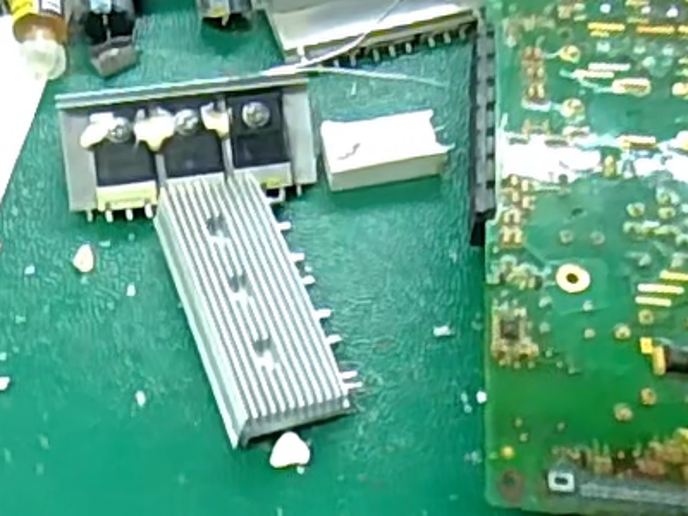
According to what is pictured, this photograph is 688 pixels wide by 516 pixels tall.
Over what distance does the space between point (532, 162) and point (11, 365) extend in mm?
142

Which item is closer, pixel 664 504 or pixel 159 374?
pixel 664 504

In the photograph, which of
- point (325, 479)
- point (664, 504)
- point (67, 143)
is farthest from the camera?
point (67, 143)

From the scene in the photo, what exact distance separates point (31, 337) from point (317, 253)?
0.080 m

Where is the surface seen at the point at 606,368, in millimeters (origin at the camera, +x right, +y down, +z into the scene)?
(57, 24, 225)

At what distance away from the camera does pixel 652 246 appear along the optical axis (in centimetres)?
24.3

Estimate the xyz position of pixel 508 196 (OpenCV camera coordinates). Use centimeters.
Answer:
(4.0, -1.5, 25.1)

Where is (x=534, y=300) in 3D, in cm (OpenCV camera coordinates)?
(4.3, 1.0, 23.4)

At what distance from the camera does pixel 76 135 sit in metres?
0.272

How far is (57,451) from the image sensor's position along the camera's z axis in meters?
0.242

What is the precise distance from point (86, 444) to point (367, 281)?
0.086 m

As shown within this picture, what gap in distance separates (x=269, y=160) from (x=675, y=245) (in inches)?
4.23

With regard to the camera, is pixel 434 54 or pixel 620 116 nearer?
pixel 620 116

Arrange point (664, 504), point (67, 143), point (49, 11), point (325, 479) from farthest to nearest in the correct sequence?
point (49, 11), point (67, 143), point (325, 479), point (664, 504)

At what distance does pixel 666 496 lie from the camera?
0.684 ft

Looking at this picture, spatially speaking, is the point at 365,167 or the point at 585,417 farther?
the point at 365,167

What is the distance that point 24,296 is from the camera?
0.865 feet

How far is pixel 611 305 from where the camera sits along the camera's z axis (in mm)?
234

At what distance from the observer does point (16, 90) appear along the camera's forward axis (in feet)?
0.974

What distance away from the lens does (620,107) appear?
10.61 inches

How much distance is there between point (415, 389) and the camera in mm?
260

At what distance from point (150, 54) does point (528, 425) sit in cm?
17.1

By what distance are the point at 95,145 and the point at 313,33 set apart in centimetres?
8.1
